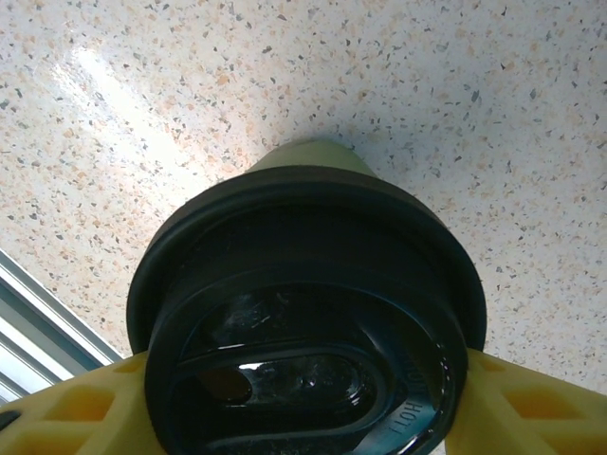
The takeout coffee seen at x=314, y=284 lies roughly 3.2 centimeters from the fingertips.
